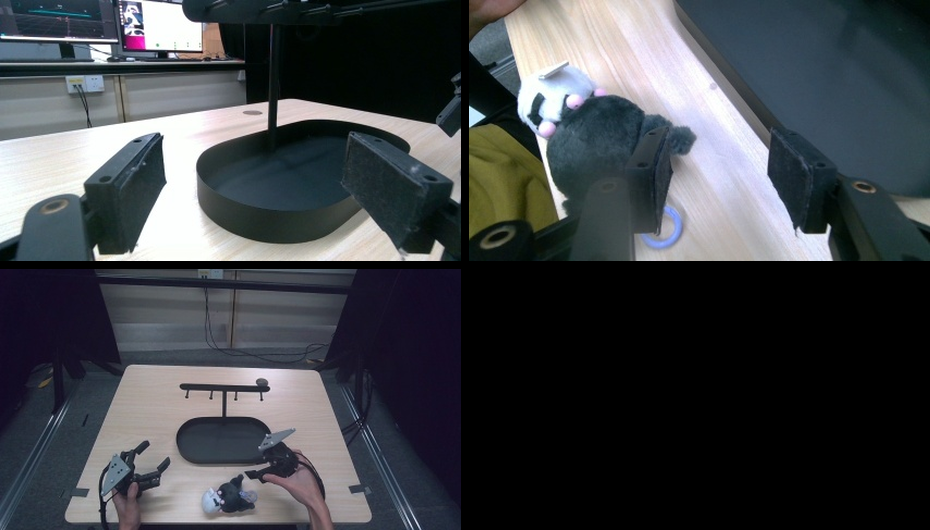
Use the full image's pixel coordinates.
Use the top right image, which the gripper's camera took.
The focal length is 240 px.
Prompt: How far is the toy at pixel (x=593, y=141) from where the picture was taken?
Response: 142 mm.

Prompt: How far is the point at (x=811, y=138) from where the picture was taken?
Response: 165 mm.

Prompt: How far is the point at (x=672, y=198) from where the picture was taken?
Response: 169 mm.

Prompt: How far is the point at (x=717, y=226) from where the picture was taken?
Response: 158 mm.

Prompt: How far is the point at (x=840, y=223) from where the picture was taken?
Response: 65 mm.

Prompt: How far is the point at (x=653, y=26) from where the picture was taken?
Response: 227 mm.

